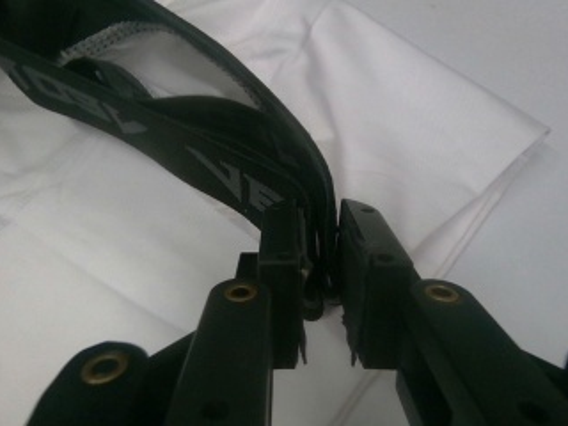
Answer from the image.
Operator: Please tell me the depth of pixel column 27, row 215 as seen from the camera.
(1) 0.047 m
(2) 0.158 m
(3) 0.086 m
Robot: (2)
Operator: Please tell me the depth of pixel column 552, row 123 as seen from the camera.
(1) 0.190 m
(2) 0.356 m
(3) 0.101 m
(4) 0.669 m
Robot: (1)
Operator: Please tell me the depth of pixel column 178, row 73 as seen from the camera.
(1) 0.316 m
(2) 0.194 m
Robot: (2)
Operator: Please tell me the depth of pixel column 78, row 231 as seen from the camera.
(1) 0.399 m
(2) 0.248 m
(3) 0.642 m
(4) 0.154 m
Robot: (4)
Operator: Please tell me the depth of pixel column 208, row 279 as seen from the camera.
(1) 0.083 m
(2) 0.147 m
(3) 0.261 m
(4) 0.462 m
Robot: (2)
Operator: Please tell me the depth of pixel column 126, row 64 as seen from the camera.
(1) 0.325 m
(2) 0.197 m
Robot: (2)
Operator: Say the depth of pixel column 20, row 261.
(1) 0.149 m
(2) 0.701 m
(3) 0.249 m
(4) 0.418 m
Robot: (1)
